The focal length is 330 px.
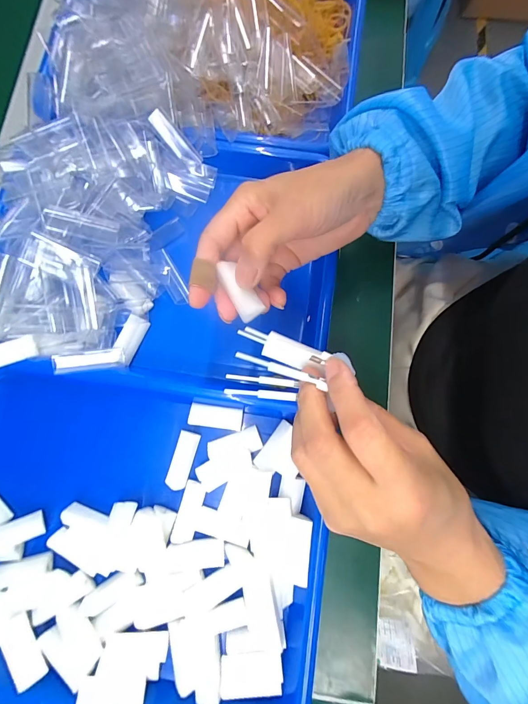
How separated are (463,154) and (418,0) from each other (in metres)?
1.199

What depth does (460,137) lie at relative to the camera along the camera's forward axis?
21.7 cm

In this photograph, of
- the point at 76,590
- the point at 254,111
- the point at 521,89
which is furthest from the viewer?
the point at 254,111

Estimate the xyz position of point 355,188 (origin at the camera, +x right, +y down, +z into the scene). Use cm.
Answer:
(5.9, -10.7, 21.2)

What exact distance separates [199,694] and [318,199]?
36.5cm

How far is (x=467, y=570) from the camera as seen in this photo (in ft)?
0.650

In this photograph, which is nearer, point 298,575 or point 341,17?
point 298,575

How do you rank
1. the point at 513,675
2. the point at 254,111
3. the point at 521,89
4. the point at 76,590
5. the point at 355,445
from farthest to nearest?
the point at 254,111 > the point at 76,590 > the point at 521,89 > the point at 513,675 > the point at 355,445

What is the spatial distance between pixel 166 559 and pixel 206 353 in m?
0.173

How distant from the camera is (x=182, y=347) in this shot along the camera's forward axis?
311mm

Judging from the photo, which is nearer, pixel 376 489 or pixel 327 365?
pixel 376 489

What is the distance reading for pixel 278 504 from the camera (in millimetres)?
267

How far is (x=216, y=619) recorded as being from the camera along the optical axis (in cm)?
25.9

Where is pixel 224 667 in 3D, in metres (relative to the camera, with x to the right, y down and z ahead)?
(-0.030, 0.238, 0.254)

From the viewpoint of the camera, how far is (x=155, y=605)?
0.264 metres

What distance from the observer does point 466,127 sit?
218 millimetres

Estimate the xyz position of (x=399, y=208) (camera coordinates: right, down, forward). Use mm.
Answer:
(97, -103, 235)

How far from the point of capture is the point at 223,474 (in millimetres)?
271

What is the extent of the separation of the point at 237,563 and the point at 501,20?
214.8cm

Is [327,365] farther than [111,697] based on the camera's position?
No

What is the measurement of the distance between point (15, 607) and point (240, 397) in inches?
9.33

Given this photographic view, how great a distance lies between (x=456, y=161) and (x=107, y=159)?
283 mm

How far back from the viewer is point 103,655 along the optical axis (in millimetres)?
250
